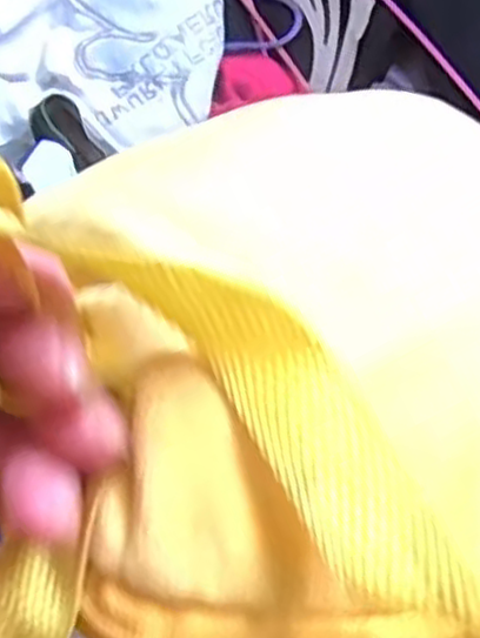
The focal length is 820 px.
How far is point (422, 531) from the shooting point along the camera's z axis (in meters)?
0.129

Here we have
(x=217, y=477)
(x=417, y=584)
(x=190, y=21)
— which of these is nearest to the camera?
(x=417, y=584)

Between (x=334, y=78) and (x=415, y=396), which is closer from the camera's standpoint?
(x=415, y=396)

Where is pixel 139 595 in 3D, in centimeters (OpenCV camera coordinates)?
(-1.8, 5.1, 14.6)

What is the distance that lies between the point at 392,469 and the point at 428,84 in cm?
58.9

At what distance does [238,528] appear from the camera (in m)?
0.144

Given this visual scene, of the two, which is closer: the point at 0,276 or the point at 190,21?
the point at 0,276

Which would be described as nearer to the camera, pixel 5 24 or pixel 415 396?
pixel 415 396

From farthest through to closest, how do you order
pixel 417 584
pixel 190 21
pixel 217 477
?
pixel 190 21, pixel 217 477, pixel 417 584

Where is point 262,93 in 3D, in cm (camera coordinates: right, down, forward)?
(1.8, -17.1, 64.1)

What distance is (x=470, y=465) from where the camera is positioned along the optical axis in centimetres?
14.9

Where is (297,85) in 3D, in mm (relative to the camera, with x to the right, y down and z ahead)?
(44, -179, 649)

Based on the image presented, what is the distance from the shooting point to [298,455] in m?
0.140

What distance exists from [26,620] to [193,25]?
53.6 centimetres

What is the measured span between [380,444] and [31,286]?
0.208 ft

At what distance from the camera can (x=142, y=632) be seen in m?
0.148

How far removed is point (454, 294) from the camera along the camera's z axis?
169 millimetres

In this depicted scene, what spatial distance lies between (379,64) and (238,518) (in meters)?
0.584

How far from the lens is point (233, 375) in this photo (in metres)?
0.148

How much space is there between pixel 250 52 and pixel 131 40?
0.307 ft

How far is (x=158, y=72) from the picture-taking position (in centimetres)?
61.7

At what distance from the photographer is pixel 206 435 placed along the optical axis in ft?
0.485
